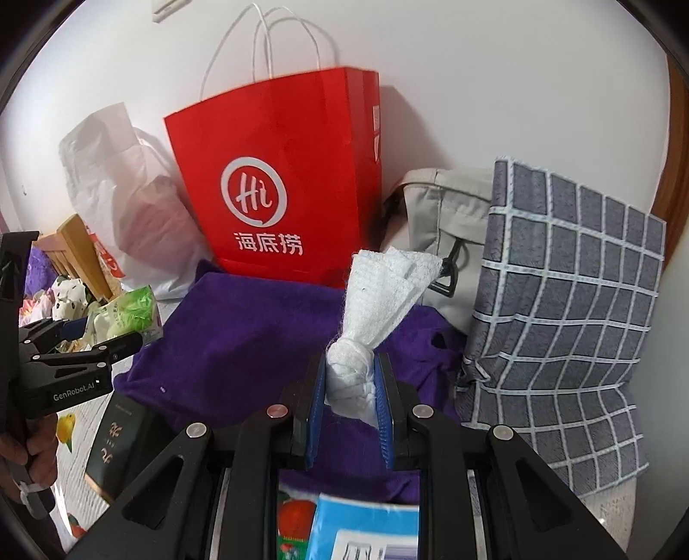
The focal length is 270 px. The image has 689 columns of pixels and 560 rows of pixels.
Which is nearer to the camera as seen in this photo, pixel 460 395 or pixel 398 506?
pixel 398 506

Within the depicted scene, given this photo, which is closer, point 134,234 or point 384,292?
point 384,292

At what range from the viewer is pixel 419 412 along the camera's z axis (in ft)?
0.240

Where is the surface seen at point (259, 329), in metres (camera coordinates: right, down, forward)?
(-0.112, 0.045, 0.313)

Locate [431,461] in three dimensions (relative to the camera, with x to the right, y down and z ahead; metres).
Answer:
(0.020, 0.041, 0.053)

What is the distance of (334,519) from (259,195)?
29.6 cm

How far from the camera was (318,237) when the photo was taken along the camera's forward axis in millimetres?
278

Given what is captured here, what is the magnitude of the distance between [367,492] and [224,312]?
275mm

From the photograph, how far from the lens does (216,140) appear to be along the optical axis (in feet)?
0.716

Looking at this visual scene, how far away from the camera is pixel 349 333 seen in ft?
0.385

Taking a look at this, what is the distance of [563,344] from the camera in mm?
193

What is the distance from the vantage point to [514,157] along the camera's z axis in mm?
259

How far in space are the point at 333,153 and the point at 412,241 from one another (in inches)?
4.74

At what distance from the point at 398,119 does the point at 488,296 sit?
235 millimetres

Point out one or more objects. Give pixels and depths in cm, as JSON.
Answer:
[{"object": "grey checked cushion", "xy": [564, 301], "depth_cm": 17.7}, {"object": "knotted white cloth", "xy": [374, 310], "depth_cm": 11.9}, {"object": "grey bag", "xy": [439, 232], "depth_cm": 25.1}, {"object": "purple towel", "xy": [258, 327], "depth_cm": 31.5}]

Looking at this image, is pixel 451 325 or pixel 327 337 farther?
pixel 327 337

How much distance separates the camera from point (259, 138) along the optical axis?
0.210 meters

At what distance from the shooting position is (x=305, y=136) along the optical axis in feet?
0.670
